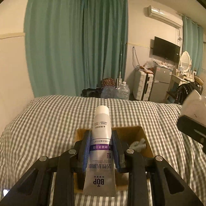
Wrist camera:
In camera coordinates, the white suitcase seen at (143, 87) has a depth of 1684 mm.
In terms of distance to the camera, between the grey checked bedspread seen at (48, 123) and the small fridge seen at (161, 82) the larger belongs to the small fridge.
The nearer to the camera, of the wall TV seen at (165, 47) and the open cardboard box seen at (137, 136), is the open cardboard box.
In this image, the depth of the spot at (71, 28) is roughly 1076 mm.
Straight-line distance, the wall TV seen at (165, 47) to the white suitcase seen at (143, 87): 1100 mm.
Looking at the spot at (177, 139) and the spot at (87, 152), what sits nearer the lens is the spot at (87, 152).
The distance from the camera to the spot at (145, 31) comes out to 1483 mm.
From where the picture was taken, the spot at (38, 86) is about 674 mm away.
